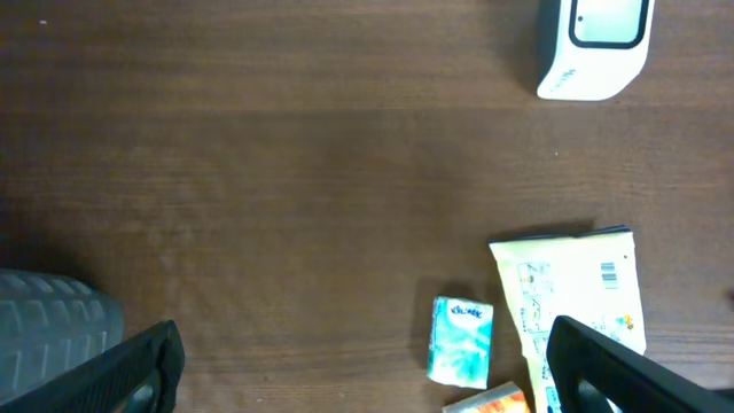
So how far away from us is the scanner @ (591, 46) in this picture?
14.0 inches.
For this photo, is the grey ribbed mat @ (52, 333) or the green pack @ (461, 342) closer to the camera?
The grey ribbed mat.
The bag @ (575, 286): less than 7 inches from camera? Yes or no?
No.
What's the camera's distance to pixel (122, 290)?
14.6 inches.
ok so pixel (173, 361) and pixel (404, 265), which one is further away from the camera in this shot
Pixel (404, 265).
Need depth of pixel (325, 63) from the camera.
16.5 inches.
